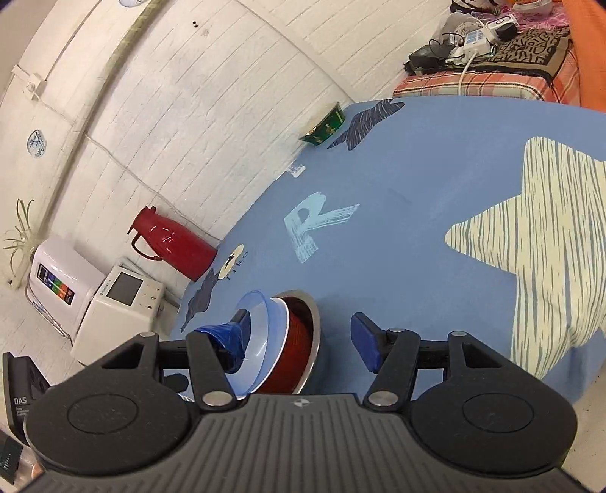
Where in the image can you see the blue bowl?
(257, 314)

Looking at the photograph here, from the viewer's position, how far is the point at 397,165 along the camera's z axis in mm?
365

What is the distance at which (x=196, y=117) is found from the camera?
0.796m

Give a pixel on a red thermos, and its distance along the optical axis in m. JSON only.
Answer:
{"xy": [174, 243], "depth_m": 0.849}

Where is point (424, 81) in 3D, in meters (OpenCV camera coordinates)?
(0.363, -0.494, 0.683)

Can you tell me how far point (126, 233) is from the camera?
90.6cm

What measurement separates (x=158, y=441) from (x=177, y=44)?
3.319 ft

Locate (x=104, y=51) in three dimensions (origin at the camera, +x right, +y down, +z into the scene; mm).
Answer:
(-674, -664, 599)

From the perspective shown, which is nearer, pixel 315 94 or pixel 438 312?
pixel 438 312

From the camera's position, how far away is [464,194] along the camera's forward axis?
0.236 m

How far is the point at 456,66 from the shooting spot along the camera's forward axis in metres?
0.585

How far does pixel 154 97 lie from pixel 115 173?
0.975 ft

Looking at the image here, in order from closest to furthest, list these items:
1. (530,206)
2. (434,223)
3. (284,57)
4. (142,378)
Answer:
1. (142,378)
2. (530,206)
3. (434,223)
4. (284,57)

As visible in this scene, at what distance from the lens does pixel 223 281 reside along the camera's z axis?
0.651 metres

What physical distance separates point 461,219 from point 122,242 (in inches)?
42.33

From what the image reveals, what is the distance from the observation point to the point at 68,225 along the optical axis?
837 millimetres

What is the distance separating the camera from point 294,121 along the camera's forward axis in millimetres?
854

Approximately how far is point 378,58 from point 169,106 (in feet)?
2.354

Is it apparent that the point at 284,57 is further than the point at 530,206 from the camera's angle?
Yes
